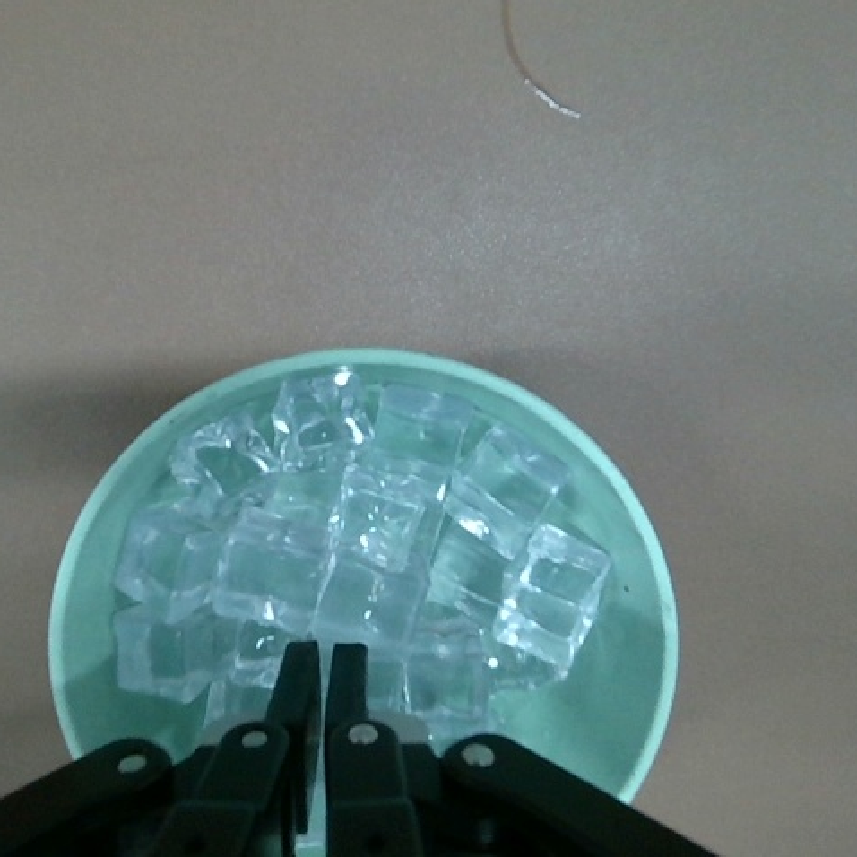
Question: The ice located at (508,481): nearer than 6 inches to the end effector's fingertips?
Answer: yes

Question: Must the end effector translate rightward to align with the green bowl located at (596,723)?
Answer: yes

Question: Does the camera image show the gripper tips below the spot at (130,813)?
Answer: no

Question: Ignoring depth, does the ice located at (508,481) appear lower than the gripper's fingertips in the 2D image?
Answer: no

